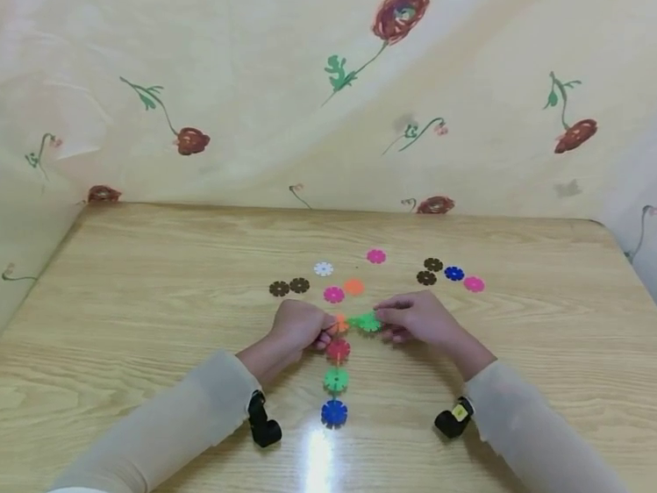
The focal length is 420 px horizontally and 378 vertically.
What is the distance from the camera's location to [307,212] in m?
0.801

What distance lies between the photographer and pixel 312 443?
1.654 feet

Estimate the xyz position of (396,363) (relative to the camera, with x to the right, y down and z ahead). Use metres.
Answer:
(0.096, 0.184, 0.590)

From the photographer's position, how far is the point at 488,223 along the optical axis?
2.575 ft

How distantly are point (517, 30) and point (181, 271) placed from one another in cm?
61.5

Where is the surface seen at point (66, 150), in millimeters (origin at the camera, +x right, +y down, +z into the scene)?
(-407, -165, 643)

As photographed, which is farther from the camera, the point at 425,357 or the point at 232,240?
the point at 232,240

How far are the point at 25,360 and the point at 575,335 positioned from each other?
77.9 centimetres

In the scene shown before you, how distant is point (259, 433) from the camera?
474 millimetres

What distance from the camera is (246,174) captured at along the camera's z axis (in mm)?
735

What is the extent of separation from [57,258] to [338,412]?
0.555 metres

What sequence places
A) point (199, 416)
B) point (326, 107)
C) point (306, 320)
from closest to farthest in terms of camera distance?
1. point (199, 416)
2. point (306, 320)
3. point (326, 107)

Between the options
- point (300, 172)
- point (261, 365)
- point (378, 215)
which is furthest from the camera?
point (378, 215)

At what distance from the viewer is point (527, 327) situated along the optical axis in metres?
0.621

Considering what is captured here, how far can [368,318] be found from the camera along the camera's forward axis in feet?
1.965

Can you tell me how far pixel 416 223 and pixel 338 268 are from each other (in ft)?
0.631

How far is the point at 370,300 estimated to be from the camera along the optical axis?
65.5 cm

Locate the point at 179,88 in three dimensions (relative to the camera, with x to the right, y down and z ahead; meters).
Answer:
(-0.214, -0.251, 0.596)

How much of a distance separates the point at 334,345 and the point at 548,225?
49.4 centimetres

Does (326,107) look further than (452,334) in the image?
Yes

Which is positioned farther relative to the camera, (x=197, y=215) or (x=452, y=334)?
(x=197, y=215)

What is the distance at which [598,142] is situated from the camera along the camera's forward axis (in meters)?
0.658

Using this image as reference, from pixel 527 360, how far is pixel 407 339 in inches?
6.69
